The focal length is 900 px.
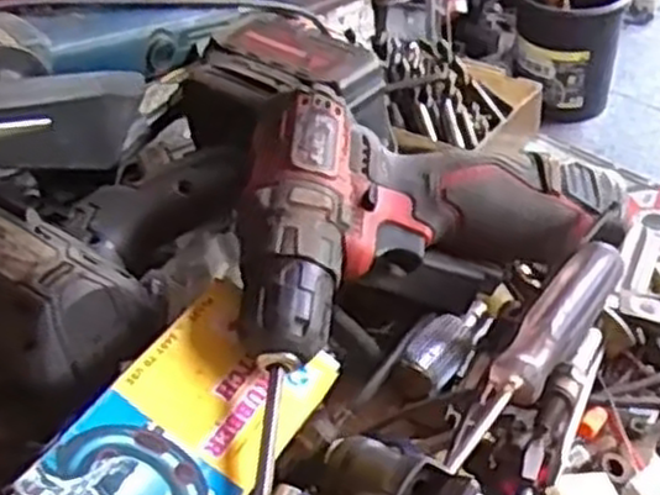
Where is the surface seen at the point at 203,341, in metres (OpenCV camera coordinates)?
(-0.056, 0.042, 0.407)

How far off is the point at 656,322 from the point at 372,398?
146mm

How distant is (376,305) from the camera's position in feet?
1.61

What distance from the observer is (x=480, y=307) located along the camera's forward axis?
482 mm

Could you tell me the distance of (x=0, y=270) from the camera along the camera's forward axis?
0.41 m

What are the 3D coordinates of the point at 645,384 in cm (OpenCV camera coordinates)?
(15.9, 6.9, 44.3)

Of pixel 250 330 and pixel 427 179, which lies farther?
pixel 427 179

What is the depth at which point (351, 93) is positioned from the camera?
1.661ft

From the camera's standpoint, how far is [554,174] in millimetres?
458

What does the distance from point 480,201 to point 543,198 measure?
0.03 metres

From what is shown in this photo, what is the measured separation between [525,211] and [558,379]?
3.52 inches

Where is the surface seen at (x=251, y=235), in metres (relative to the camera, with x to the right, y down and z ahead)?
(-0.035, -0.006, 0.414)

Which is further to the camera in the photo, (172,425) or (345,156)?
(345,156)

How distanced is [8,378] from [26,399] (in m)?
0.01

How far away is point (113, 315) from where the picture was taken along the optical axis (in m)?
0.41

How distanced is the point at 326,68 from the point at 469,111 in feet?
0.45

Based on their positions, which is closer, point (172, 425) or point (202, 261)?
point (172, 425)

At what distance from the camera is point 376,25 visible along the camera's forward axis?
86.52 inches

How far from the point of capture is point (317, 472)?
0.41m

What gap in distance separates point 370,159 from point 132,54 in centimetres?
28.6

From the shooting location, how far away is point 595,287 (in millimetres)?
418
